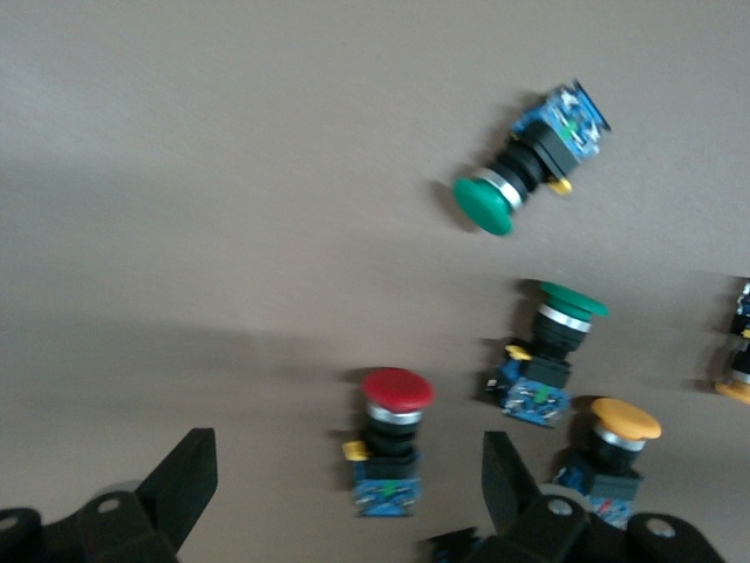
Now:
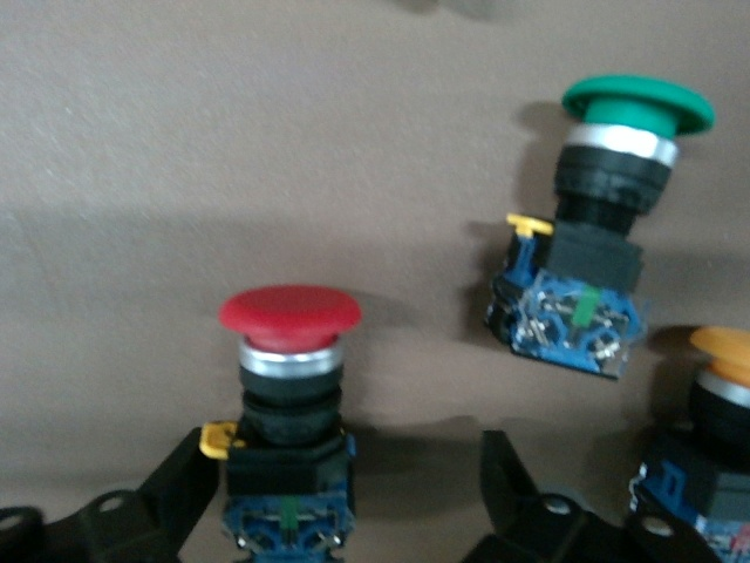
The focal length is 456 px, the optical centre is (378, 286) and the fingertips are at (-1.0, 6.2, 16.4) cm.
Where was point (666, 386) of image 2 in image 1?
[578, 426]
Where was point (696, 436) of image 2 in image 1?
[590, 454]
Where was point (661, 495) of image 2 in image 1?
[570, 483]
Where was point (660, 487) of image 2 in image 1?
[570, 479]
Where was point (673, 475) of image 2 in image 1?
[577, 474]
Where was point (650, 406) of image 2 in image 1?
[569, 437]
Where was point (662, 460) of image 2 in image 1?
[572, 466]
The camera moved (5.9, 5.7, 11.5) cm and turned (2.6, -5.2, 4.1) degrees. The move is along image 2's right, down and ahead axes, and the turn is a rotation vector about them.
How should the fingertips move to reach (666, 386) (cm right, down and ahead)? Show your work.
In image 1: (578, 426)
Lens distortion: small
Without the rotation = (578, 426) rotated by (-2.6, 5.2, -4.1) degrees = (644, 439)
Shift in y = 439 - 386 = 53 px
Pixels from centre = 439 - 286 = 153 px
Depth = (focal length * move down - pixels from centre * move ahead) / shift = (456 * 5.7 - 153 * 11.5) / 53 = (2599.2 - 1759.5) / 53 = 839.7 / 53 = 15.8 cm
Right of the camera = (x - centre x) * depth / focal length = (666 - 378) * 15.8 / 456 = 10.0 cm
Down from the camera = (y - centre y) * depth / focal length = (386 - 286) * 15.8 / 456 = 3.5 cm
From the fingertips = (right, down, depth) - fingertips = (10.0, 3.5, 15.8) - (-1.0, 6.2, 16.4) = (11.0, -2.7, -0.6) cm
Between the fingers? no
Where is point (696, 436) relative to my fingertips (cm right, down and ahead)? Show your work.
In image 1: (590, 454)
Lens distortion: small, but the shift is too small to rely on once the turn is undone
Depth ≈ 14.8 cm
Right of the camera ≈ 10.5 cm
Down from the camera ≈ 4.9 cm
From the fingertips = (right, down, depth) - fingertips = (10.5, 4.9, 14.8) - (-1.0, 6.2, 16.4) = (11.5, -1.3, -1.6) cm
Between the fingers? no
